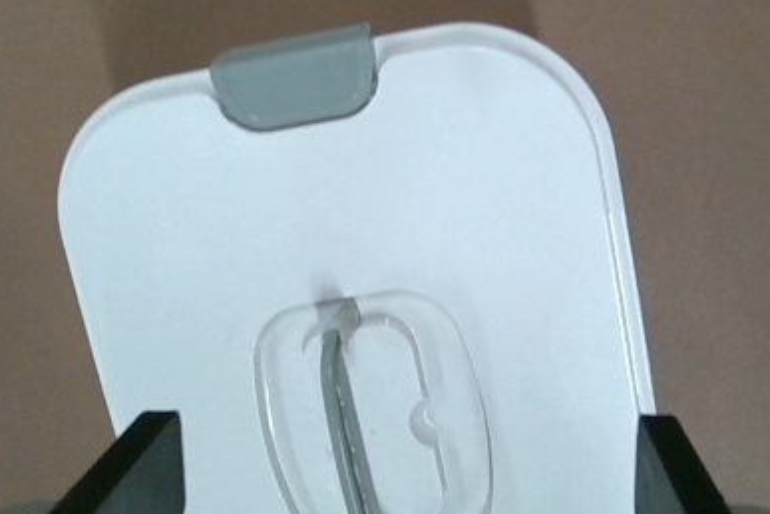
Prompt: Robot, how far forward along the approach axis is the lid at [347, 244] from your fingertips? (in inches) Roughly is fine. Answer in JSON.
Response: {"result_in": 6}

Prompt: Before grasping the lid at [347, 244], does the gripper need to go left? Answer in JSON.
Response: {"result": true}

